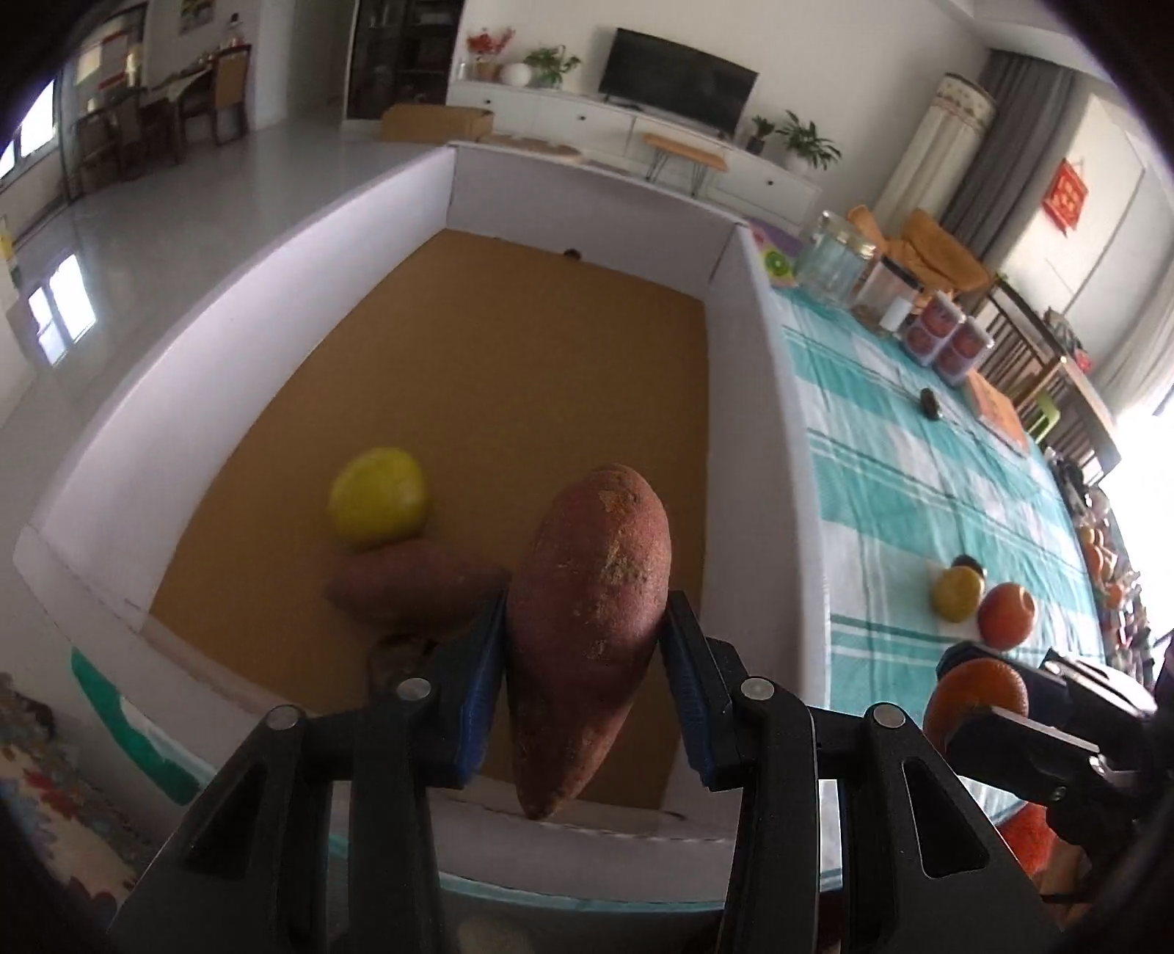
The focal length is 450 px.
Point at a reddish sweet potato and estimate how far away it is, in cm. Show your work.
Pixel: (588, 591)
Edge pixels: (509, 624), (649, 660)
Size in the image = √((649 - 509)² + (660 - 624)²) = 145 px
Actual size ≈ 3.3 cm
Distance = focal length × actual size / size in the image = 450 × 3.3 / 145 = 10.2 cm
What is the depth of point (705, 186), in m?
2.243
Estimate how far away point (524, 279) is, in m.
0.372
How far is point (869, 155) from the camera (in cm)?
185.1
